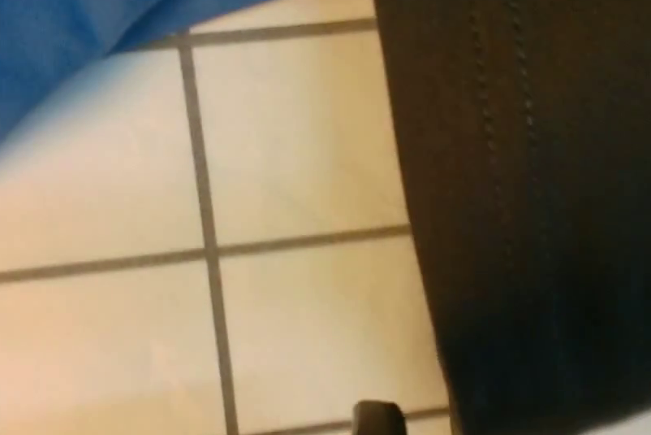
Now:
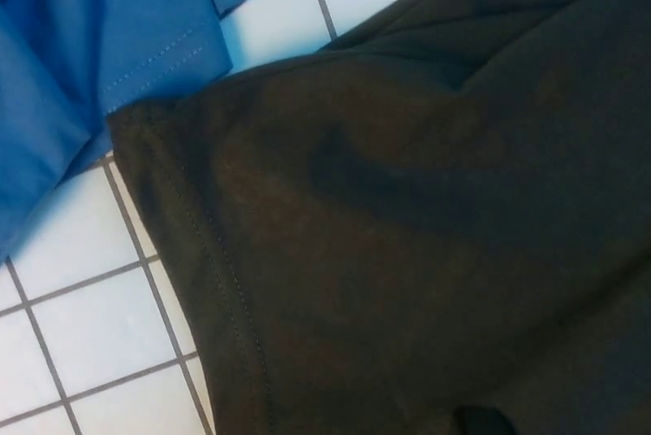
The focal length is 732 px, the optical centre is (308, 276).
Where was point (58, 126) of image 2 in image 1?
out of view
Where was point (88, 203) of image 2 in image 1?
[134, 119]
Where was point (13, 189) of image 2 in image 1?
[4, 54]
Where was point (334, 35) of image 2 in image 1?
out of view
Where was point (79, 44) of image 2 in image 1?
out of view
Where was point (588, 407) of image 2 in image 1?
out of view
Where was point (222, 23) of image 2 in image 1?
out of view
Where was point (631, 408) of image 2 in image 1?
out of view
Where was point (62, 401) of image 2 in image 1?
out of view
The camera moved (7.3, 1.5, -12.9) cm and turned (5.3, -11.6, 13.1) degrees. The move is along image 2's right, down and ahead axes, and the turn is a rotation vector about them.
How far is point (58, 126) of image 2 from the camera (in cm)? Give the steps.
Same point in image 1: out of view, so can't triangulate
Depth by eye ~ 25.0 cm
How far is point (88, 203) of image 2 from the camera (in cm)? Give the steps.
Same point in image 1: (134, 119)
Lens distortion: small
Without the rotation = (134, 119) rotated by (-5.3, 11.6, -13.1) degrees = (264, 217)
Disparity in x = 264 - 88 = 176 px
Pixels from centre = 264 - 308 = -44 px
Depth = (focal length * move right - pixels from centre * move ahead) / disparity = (732 * 7.3 - (-44) * (-12.9)) / 176 = (5343.6 - 567.6) / 176 = 4776 / 176 = 27.1 cm
